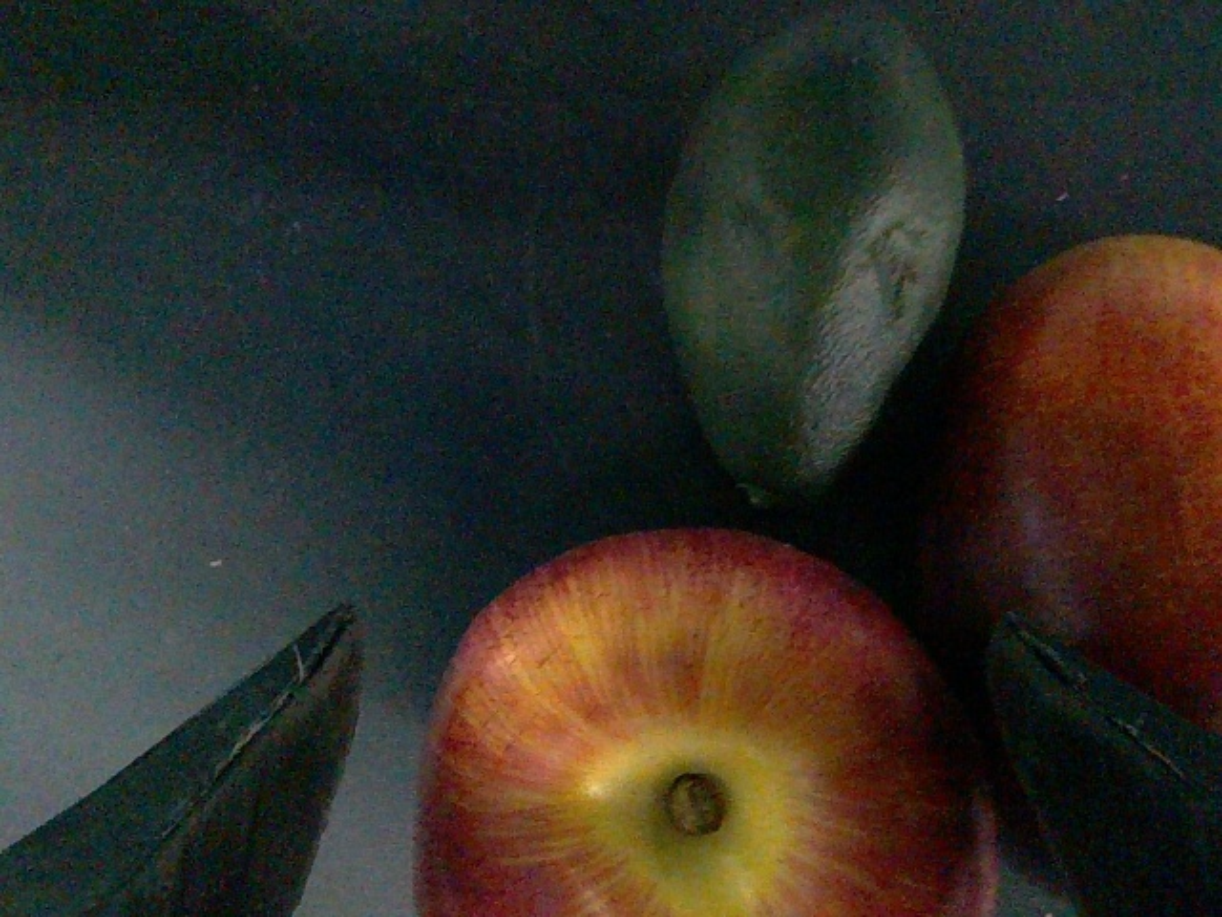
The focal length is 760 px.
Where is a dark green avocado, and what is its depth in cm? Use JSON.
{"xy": [814, 249], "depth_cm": 12.3}
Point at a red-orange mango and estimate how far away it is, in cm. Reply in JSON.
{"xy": [1098, 440], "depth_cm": 11.5}
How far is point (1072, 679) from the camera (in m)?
0.085
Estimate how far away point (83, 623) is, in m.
0.151
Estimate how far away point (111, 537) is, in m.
0.156
